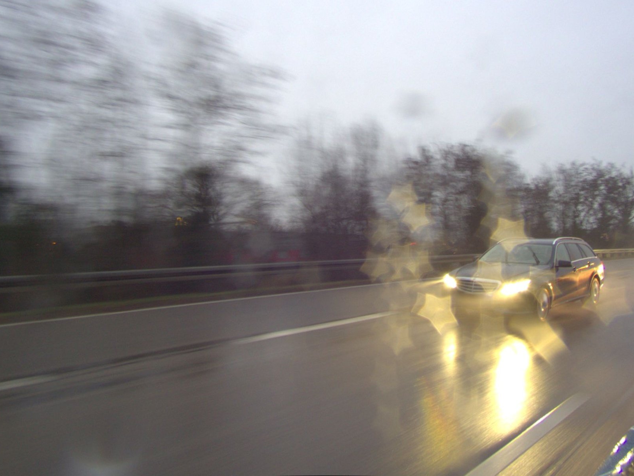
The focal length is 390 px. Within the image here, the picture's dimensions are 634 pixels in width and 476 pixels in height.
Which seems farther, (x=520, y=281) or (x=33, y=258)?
(x=33, y=258)

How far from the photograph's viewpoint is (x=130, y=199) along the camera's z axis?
35.0ft

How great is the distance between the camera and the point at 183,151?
12.5 meters

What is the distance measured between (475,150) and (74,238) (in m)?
22.9

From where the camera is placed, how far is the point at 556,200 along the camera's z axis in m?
36.3

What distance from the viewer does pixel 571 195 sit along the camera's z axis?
32.0m

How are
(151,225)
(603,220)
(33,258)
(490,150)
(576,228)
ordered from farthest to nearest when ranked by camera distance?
(603,220), (576,228), (490,150), (151,225), (33,258)

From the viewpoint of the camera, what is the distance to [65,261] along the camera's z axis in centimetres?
1150

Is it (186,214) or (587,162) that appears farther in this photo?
(587,162)

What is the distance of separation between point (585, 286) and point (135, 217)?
10.8 meters

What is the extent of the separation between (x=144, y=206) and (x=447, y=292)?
320 inches

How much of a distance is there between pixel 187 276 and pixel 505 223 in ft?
83.1

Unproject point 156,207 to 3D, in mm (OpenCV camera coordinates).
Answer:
(-4637, -846, 11471)

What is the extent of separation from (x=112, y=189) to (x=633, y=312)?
12231mm

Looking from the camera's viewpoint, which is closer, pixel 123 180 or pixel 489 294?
pixel 489 294

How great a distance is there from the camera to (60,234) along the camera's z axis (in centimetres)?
977

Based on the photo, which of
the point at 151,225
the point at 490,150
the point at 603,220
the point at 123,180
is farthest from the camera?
the point at 603,220

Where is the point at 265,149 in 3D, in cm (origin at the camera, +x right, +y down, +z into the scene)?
(-223, -366, 1694)

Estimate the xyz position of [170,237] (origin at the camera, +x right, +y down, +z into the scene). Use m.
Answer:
(-4.42, -0.01, 12.04)

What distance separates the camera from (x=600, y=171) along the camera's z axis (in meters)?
34.9

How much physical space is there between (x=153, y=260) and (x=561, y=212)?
113 feet

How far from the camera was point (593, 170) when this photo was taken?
34.9 meters

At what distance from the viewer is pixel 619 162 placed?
1488 inches
